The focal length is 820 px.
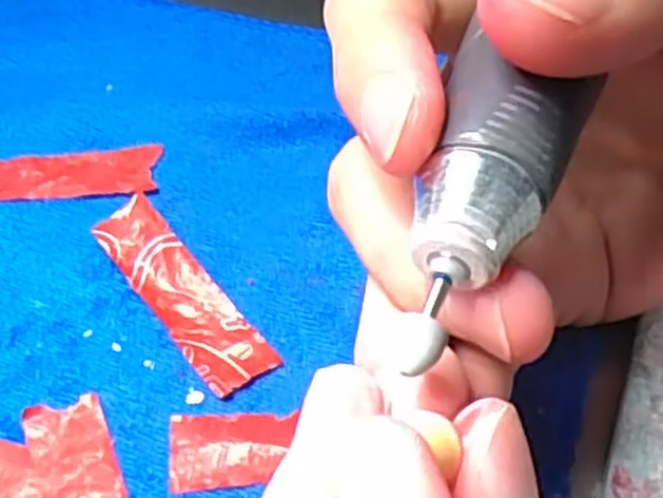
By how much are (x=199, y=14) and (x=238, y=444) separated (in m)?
0.160

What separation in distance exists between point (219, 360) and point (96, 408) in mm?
28

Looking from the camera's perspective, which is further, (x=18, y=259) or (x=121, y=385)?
(x=18, y=259)

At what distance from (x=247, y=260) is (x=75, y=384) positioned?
0.163ft

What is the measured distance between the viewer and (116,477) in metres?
0.164

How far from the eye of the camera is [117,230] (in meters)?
0.203

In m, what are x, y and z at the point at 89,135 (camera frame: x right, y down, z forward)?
(-0.068, -0.032, 0.230)

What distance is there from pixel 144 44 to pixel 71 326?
0.111m

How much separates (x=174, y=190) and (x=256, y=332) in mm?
53

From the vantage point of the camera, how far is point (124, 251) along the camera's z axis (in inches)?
7.85

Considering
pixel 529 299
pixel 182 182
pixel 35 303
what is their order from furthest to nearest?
pixel 182 182, pixel 35 303, pixel 529 299

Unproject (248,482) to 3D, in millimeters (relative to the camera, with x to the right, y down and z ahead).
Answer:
(-16, 46, 163)

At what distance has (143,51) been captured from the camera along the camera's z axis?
262 mm

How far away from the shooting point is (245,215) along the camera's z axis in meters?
0.212

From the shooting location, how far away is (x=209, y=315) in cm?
18.9

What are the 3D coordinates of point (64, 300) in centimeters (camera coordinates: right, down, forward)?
(-6.4, 1.2, 19.7)

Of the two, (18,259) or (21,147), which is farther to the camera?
(21,147)

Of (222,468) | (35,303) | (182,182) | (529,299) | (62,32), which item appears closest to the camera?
(529,299)

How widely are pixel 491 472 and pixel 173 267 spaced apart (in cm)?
11.2

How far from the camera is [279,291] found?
0.639 ft

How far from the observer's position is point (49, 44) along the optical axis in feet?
0.875

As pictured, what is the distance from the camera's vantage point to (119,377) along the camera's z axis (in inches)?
7.14

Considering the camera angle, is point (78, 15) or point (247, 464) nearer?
point (247, 464)
